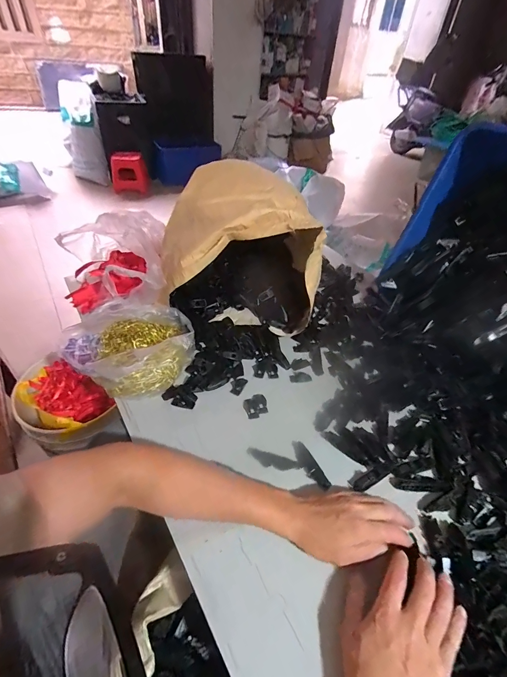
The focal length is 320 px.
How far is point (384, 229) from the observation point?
2.068 m

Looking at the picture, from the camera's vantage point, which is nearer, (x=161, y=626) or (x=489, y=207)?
(x=161, y=626)

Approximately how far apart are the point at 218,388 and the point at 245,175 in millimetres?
517

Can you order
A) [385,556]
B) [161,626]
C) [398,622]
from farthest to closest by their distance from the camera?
[161,626]
[385,556]
[398,622]

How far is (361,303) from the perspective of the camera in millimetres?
848

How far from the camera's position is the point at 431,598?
13.92 inches

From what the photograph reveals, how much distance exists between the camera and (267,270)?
73.8 centimetres

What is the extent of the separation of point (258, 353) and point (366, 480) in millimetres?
321

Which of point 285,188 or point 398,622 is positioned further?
point 285,188

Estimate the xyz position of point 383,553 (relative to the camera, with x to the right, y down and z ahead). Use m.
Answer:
(0.165, 0.273, 0.405)

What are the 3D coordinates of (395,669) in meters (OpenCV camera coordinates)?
(0.140, 0.326, 0.315)

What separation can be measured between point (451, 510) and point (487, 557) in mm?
65

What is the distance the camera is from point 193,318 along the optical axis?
0.725m

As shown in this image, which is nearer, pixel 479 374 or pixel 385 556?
pixel 385 556

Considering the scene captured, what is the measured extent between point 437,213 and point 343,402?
55.4 centimetres

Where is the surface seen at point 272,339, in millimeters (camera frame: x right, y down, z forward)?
(42, 3, 718)

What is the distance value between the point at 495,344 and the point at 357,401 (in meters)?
0.316

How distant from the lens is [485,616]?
1.212ft

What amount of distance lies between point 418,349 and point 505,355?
0.508ft

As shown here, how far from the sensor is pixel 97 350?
654mm

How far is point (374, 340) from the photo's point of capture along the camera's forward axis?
0.753 metres

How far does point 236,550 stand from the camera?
0.430 m

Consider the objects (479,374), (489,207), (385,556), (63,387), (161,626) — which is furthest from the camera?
(63,387)
